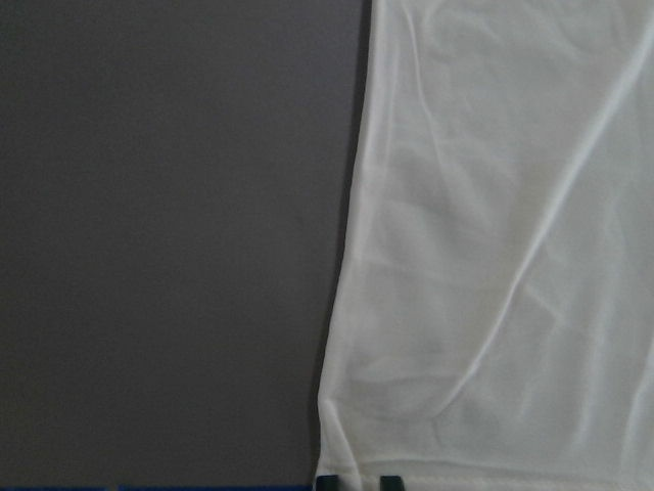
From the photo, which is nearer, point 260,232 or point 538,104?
point 260,232

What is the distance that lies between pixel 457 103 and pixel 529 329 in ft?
0.29

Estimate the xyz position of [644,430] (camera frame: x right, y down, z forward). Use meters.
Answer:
(0.124, 0.071, 0.184)

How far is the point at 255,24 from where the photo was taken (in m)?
0.16

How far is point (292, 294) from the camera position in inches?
6.27

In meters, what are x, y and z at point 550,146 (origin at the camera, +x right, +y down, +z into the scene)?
(0.084, -0.039, 0.180)

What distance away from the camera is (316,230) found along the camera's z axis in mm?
162

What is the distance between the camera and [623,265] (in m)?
0.18

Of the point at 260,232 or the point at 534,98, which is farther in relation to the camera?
the point at 534,98

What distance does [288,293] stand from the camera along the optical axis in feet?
0.52

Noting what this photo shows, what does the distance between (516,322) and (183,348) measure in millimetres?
118

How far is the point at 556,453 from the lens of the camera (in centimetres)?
17.6

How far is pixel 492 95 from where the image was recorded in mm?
176

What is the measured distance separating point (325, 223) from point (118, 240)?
6.7 centimetres

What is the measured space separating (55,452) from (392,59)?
0.550ft

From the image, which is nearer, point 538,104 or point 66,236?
point 66,236

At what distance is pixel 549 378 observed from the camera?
177 millimetres

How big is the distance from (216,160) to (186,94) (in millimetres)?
23

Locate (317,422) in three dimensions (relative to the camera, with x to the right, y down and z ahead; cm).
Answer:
(-0.3, 5.8, 15.9)

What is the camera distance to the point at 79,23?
0.487ft

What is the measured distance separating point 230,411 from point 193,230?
6.0cm
